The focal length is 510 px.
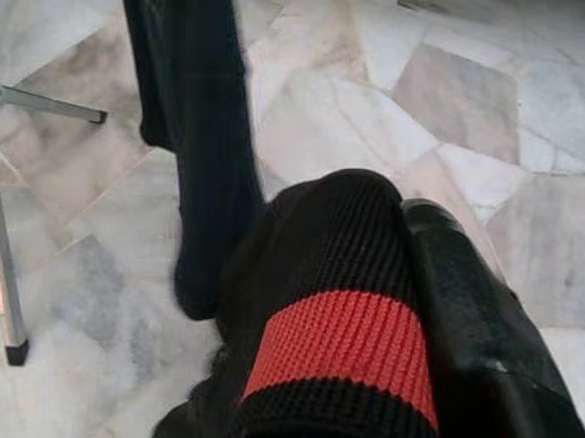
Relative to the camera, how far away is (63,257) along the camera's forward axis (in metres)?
0.87

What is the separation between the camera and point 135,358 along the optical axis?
31.13 inches

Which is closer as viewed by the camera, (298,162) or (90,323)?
(90,323)

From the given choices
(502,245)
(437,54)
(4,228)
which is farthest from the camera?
(437,54)

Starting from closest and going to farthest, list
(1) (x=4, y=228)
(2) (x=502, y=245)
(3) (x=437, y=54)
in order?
(1) (x=4, y=228), (2) (x=502, y=245), (3) (x=437, y=54)

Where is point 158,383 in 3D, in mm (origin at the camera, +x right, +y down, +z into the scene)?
(-208, 256, 775)

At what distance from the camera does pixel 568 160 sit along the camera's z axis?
42.17 inches

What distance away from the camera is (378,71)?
115.6cm

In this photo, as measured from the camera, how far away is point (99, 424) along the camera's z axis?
0.74 m

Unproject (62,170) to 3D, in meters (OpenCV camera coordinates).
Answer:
(-0.431, -0.090, 0.950)

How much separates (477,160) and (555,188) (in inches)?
6.69

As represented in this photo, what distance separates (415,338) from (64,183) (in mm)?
982

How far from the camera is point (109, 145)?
98.7 cm

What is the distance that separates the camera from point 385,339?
61 millimetres

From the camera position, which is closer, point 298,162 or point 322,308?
point 322,308

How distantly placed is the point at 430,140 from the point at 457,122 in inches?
3.58

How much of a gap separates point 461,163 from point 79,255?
2.499 feet

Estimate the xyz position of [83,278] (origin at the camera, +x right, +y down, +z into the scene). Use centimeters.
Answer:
(-35.3, 10.1, 85.0)

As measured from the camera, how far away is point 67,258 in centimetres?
86.5

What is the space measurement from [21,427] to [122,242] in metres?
0.32

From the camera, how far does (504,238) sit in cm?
95.9

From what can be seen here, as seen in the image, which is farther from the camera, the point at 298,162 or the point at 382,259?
the point at 298,162

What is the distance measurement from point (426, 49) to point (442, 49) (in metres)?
0.04
